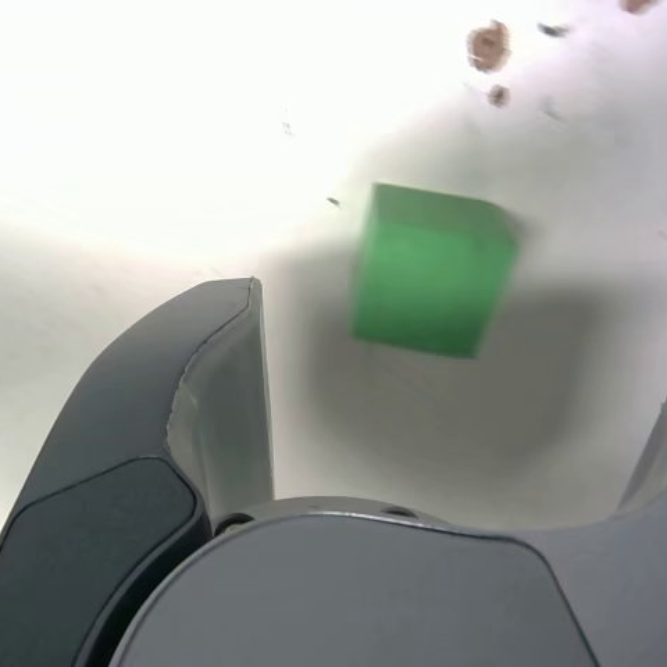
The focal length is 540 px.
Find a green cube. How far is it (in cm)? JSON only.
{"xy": [439, 253], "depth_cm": 15.5}
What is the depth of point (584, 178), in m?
0.173
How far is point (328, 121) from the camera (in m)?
0.178
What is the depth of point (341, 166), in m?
0.184
